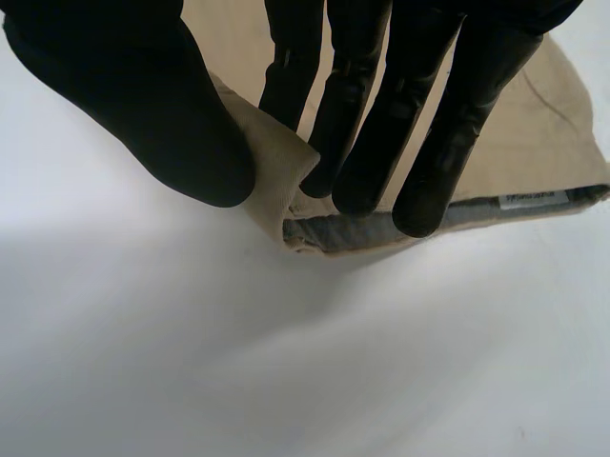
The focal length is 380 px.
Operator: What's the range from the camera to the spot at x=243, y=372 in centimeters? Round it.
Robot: 25cm.
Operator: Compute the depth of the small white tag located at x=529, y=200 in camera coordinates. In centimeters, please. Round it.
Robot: 32cm.
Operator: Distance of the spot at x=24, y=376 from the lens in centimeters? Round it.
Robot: 23cm.
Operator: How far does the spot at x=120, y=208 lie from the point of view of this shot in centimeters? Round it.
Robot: 26cm.
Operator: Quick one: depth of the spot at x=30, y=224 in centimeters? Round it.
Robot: 25cm.
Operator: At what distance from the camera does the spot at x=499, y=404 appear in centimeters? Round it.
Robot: 28cm.
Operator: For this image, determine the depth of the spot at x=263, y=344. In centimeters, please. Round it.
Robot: 26cm.
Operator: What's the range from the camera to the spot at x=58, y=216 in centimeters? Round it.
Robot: 25cm.
